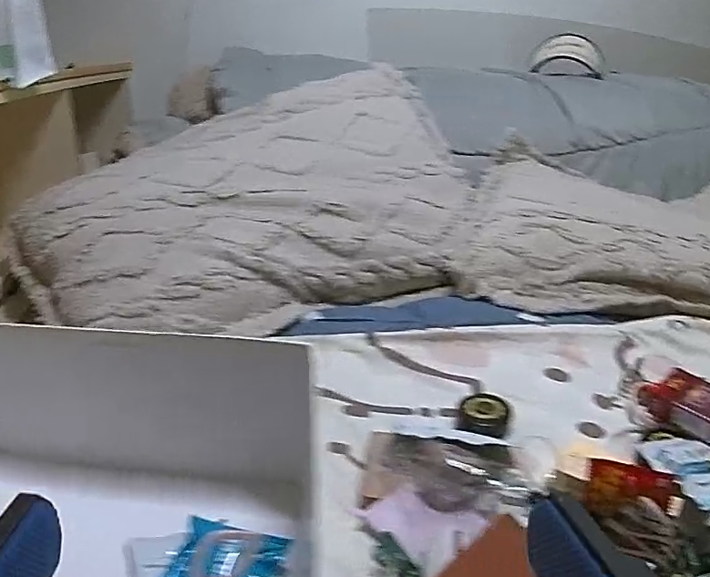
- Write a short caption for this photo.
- A gripper hovers near an open box and a pile of assorted small items, with cushions behind.
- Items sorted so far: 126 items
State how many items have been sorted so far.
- 126 items
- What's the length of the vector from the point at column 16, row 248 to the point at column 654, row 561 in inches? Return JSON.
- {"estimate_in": 29.2}
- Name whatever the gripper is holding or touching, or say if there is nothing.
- Nothing that can be seen
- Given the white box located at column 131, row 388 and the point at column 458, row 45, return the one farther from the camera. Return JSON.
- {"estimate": "point at column 458, row 45"}
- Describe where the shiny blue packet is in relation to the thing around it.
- The shiny blue packet is inside the open white box.
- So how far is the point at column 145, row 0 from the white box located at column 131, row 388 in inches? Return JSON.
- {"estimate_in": 43.9}
